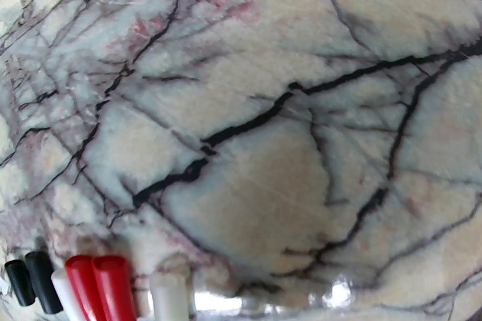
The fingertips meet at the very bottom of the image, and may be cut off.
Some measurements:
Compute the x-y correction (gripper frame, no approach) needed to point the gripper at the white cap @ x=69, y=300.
Left by 8.6 centimeters and down by 2.2 centimeters
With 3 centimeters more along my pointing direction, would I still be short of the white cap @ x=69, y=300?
No
